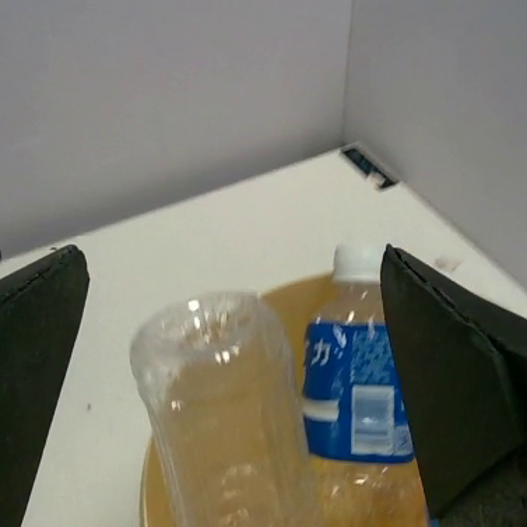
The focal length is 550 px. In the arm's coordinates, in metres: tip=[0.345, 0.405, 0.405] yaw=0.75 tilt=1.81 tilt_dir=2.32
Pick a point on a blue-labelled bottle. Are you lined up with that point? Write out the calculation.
Blue-labelled bottle: pixel (354, 394)
Going straight down, the gripper lands: below the picture
Gap right in the picture ≈ 0.055 m
Gap up in the picture ≈ 0.056 m
Picture right, in the arm's axes = (cos(yaw), sin(yaw)) = (cos(0.75), sin(0.75)) = (0.732, 0.682)
Picture up, in the arm's axes = (-sin(yaw), cos(yaw)) = (-0.682, 0.732)
Move = gap right × picture right + gap up × picture up = 0.055 × (0.732, 0.682) + 0.056 × (-0.682, 0.732) = (0.002, 0.079) m
Goal = tip + move = (0.345, 0.405) + (0.002, 0.079) = (0.347, 0.484) m
Distance to move = √(0.002² + 0.079²) = 0.079 m
Lined up (within 0.02 m)? 0.079 ≥ 0.02, so no
